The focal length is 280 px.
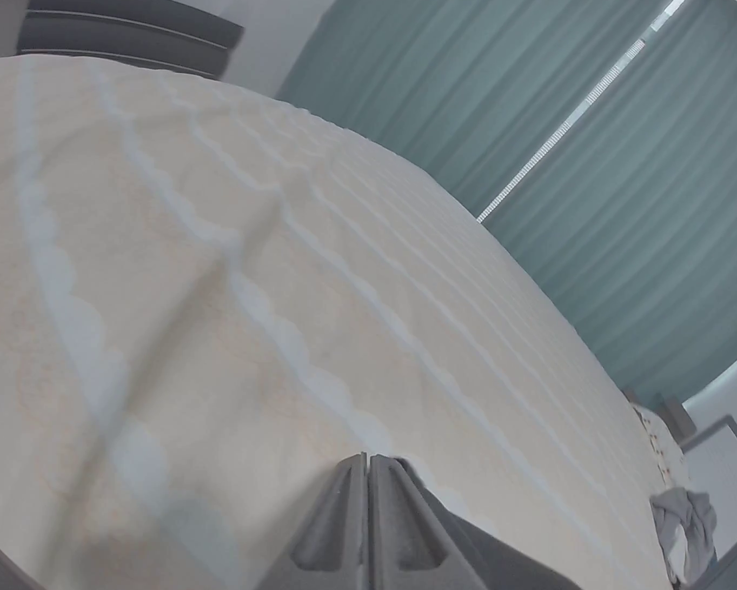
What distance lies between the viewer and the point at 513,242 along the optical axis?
135.2cm

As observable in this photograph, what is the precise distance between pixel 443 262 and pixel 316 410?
28.8 cm

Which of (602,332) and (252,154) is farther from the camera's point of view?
(602,332)

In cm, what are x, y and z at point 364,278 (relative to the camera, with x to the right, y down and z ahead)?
(-0.3, -1.2, 20.6)

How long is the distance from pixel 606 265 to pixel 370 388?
5.166 feet

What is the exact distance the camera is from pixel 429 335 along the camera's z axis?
20.9 cm

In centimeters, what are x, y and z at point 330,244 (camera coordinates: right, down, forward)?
(-2.9, -3.9, 21.1)

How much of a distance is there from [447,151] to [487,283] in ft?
4.04

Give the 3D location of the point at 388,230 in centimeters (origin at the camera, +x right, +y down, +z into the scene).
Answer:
(2.2, -7.3, 31.2)

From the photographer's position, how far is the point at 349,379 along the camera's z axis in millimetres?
134

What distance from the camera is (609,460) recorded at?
0.992ft

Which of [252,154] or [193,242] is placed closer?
[193,242]

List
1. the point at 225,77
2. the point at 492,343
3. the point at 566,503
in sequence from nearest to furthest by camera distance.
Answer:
the point at 566,503 < the point at 492,343 < the point at 225,77

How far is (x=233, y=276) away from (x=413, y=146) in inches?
63.21

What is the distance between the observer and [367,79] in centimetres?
146.7

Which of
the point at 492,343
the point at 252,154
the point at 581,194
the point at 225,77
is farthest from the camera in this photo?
the point at 225,77

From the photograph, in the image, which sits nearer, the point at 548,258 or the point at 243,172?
the point at 243,172

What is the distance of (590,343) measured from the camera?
127.6 centimetres

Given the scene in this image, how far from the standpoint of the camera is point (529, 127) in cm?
117.1

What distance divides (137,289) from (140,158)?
121 millimetres

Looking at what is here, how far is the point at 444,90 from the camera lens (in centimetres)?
130.2

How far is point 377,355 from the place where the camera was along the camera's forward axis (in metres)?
0.16
